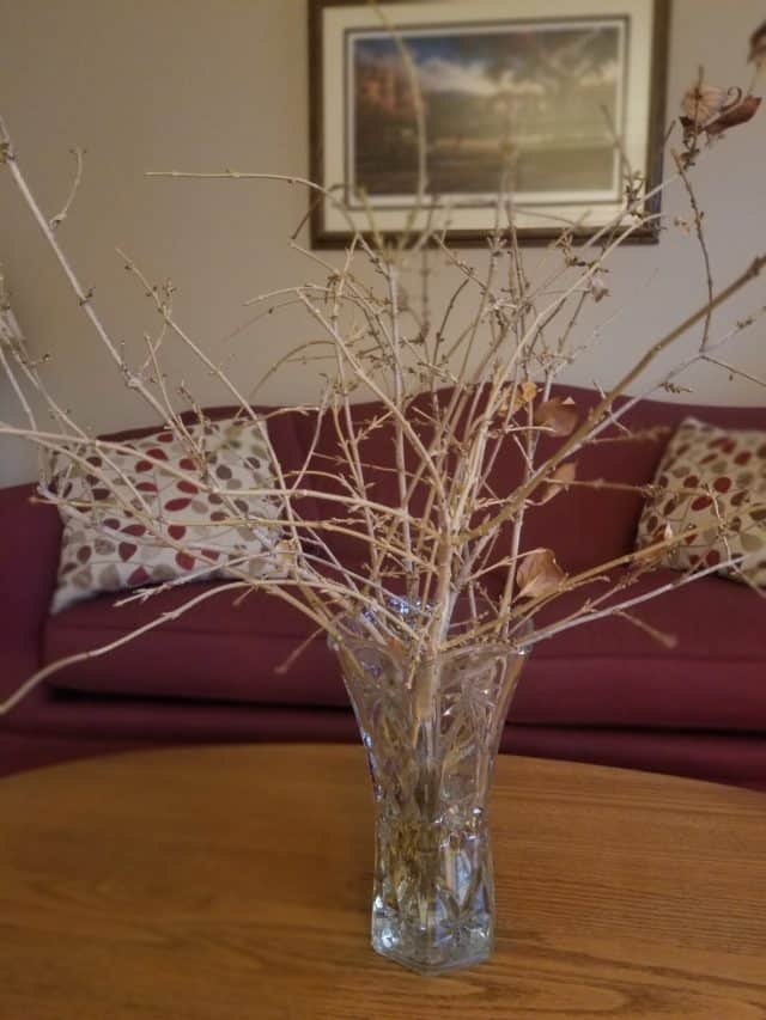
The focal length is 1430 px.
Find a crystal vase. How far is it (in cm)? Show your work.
Pixel: (431, 791)
Endpoints: (405, 640), (438, 970)
Size in the image = sqrt((438 - 405)^2 + (970 - 640)^2) = 332 px
Real size: about 25.9 cm
Depth = focal length * real size / size in the image = 1430 * 25.9 / 332 = 111.6 cm
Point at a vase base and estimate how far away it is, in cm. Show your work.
Pixel: (431, 952)
Endpoints: (372, 946), (491, 952)
Size in the image = sqrt((491 - 372)^2 + (952 - 946)^2) = 119 px
Real size: about 9.4 cm
Depth = focal length * real size / size in the image = 1430 * 9.4 / 119 = 113.0 cm
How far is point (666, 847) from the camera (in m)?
1.269
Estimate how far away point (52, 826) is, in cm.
131.2
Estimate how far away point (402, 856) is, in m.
1.131
